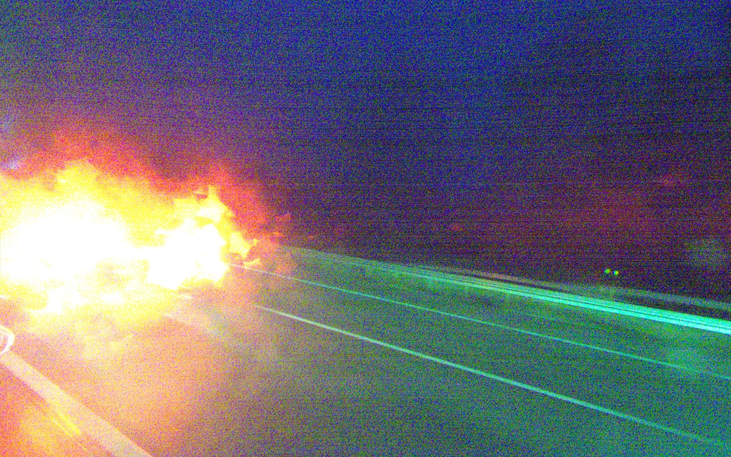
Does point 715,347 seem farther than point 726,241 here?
No

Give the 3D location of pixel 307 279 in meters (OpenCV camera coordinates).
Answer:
(-1.86, 1.20, 11.61)

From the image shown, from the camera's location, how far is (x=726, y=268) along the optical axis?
908 inches

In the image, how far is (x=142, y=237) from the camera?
3.43 meters

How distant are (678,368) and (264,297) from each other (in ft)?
26.3

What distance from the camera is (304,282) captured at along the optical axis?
1129 cm

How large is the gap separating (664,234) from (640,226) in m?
1.11

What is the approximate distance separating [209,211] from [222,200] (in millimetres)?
317

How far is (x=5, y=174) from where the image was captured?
4877 centimetres

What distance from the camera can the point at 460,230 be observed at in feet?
84.3

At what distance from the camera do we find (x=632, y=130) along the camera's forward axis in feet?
4.94

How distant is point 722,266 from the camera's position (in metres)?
22.6

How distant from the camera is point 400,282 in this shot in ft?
46.4

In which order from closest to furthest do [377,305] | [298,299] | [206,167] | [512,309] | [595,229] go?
[206,167], [298,299], [377,305], [512,309], [595,229]

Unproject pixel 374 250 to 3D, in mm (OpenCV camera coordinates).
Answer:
(399, 586, 19893)

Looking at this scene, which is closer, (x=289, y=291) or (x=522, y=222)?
(x=289, y=291)

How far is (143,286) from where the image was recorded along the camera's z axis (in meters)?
3.50

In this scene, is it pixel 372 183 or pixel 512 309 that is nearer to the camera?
pixel 512 309

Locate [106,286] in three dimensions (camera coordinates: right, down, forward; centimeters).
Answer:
(-221, 39, 319)

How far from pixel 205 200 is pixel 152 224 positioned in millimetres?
565

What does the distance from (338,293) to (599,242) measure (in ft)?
77.3

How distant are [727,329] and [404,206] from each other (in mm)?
34542

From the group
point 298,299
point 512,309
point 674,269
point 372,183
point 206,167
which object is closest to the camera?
point 206,167
